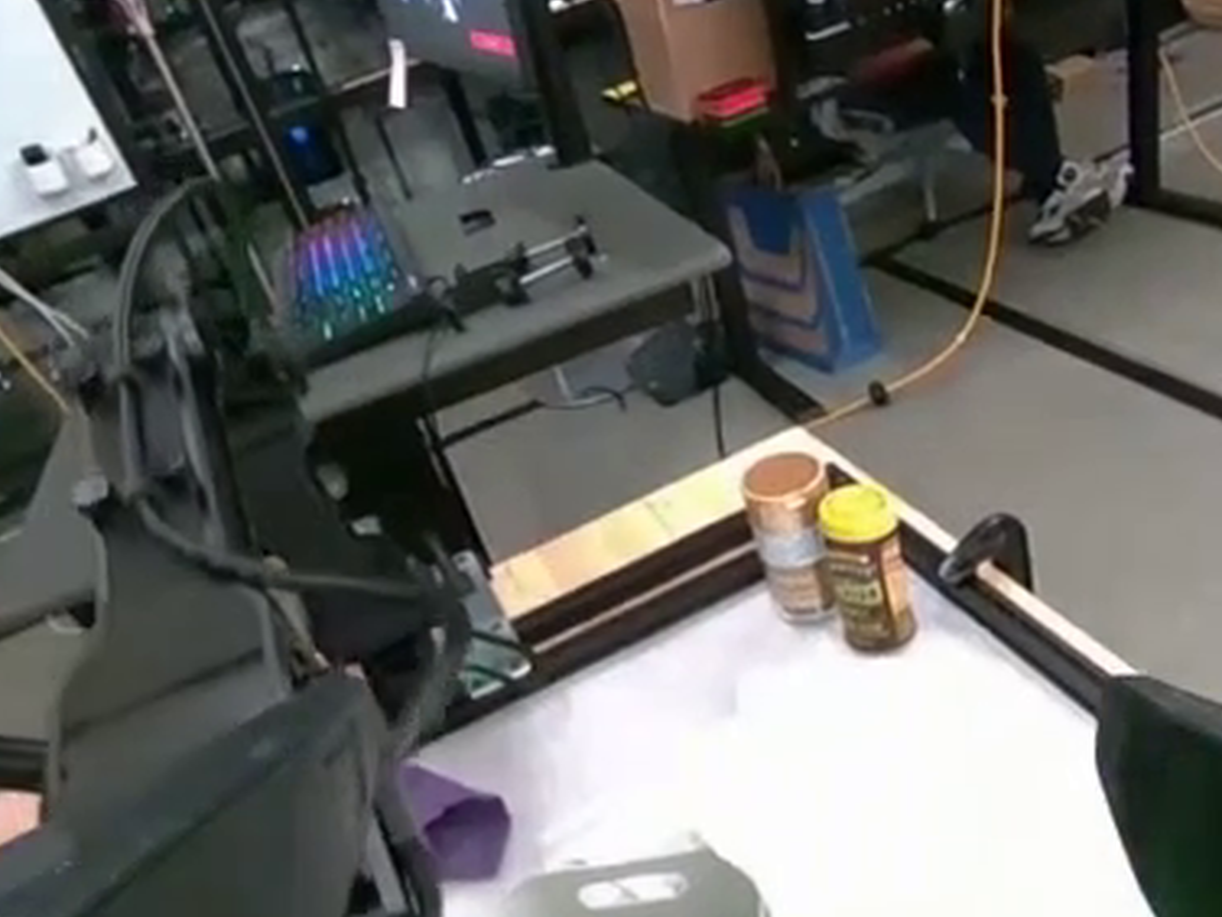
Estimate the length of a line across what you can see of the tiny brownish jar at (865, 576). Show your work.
True size ≈ 11.7 cm
Edge pixels: (849, 486), (880, 652)
Size in the image = √((880 - 849)² + (652 - 486)²) = 169 px
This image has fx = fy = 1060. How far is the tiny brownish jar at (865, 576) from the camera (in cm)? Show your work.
Distance from the camera = focal length · true size / size in the image = 1060 · 11.7 / 169 = 73.4 cm
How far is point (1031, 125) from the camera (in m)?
3.156
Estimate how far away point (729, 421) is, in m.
2.866
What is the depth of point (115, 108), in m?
2.966
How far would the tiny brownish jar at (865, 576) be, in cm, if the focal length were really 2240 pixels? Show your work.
Distance from the camera = focal length · true size / size in the image = 2240 · 11.7 / 169 = 155.1 cm
